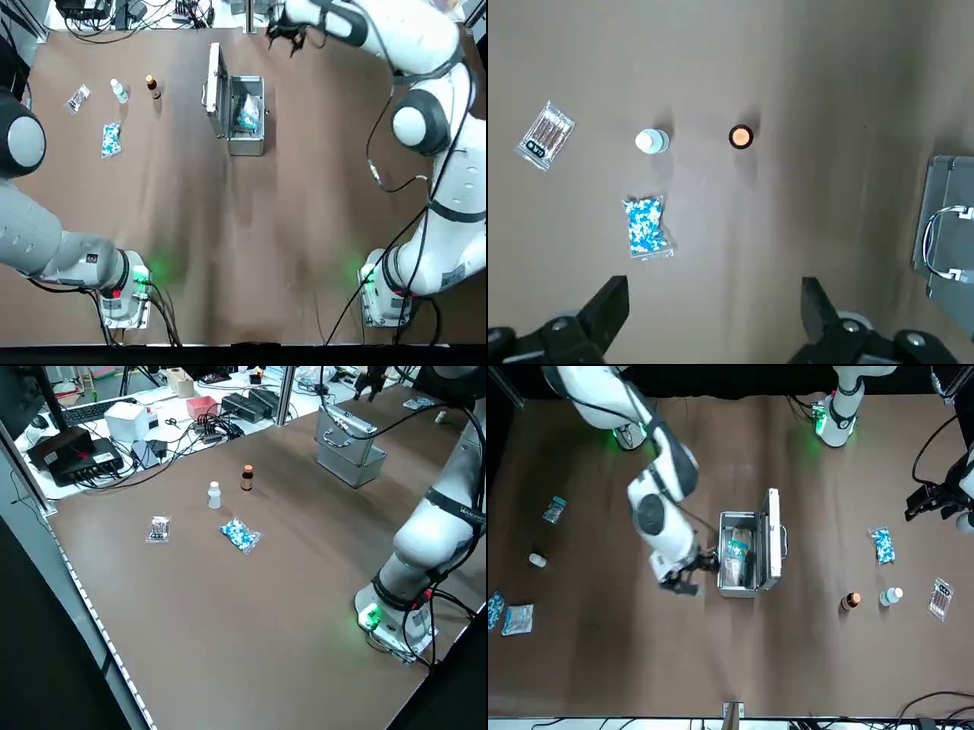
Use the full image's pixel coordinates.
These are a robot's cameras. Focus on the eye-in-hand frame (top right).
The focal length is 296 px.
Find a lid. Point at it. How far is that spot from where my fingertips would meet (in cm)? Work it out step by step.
Where the fingertips would meet: at (716, 281), depth ≈ 15.6 cm
Lid: at (943, 236), depth ≈ 47.5 cm
Forward = object depth − fingertip depth = 47.5 − 15.6 = 31.9 cm
Right of the fingertips ≈ 35.3 cm
Down from the fingertips ≈ 3.1 cm
Total distance = √(forward² + right² + down²) = √(31.9² + 35.3² + 3.1²) = 47.7 cm
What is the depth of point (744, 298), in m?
0.656
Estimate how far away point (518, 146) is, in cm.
61.2
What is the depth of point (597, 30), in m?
0.573
